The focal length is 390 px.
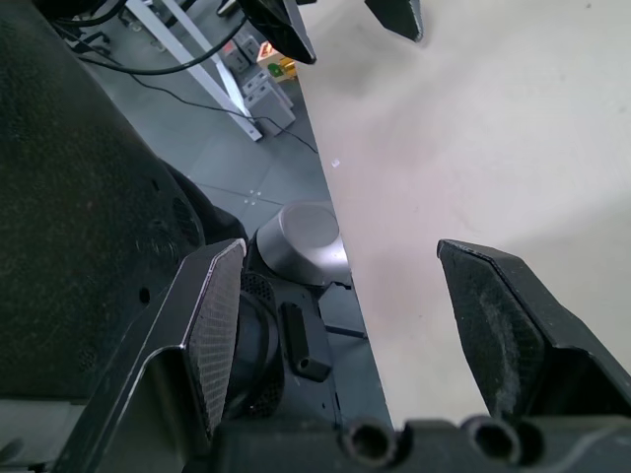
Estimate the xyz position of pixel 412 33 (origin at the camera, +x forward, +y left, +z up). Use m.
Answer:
(0.213, -0.055, 0.116)

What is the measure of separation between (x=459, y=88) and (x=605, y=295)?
115 mm

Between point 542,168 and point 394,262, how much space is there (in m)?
0.068

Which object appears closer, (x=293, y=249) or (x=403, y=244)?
(x=403, y=244)

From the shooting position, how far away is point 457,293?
9.5cm

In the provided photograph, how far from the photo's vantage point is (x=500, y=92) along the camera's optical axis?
17.2 cm

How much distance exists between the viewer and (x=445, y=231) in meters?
0.158

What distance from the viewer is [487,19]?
195mm

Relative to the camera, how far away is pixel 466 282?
8.8 cm

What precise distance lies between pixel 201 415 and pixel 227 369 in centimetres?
1.5

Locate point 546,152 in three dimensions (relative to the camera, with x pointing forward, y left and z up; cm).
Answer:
(14.9, -9.1, 3.4)

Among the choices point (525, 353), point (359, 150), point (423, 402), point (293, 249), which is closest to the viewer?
point (525, 353)

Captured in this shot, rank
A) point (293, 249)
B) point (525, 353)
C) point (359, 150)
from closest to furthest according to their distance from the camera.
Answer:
point (525, 353) → point (359, 150) → point (293, 249)

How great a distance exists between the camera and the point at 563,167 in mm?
143

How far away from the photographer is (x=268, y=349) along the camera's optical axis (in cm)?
29.1

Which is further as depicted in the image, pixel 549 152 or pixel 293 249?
pixel 293 249

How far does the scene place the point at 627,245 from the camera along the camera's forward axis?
0.121m

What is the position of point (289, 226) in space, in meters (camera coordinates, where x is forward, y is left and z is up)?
(0.403, 0.026, 0.014)

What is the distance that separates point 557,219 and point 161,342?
136 millimetres

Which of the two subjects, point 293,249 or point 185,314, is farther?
point 293,249

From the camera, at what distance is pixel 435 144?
179mm

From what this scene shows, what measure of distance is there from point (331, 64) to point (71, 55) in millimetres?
147

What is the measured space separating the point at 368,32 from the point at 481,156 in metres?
0.130
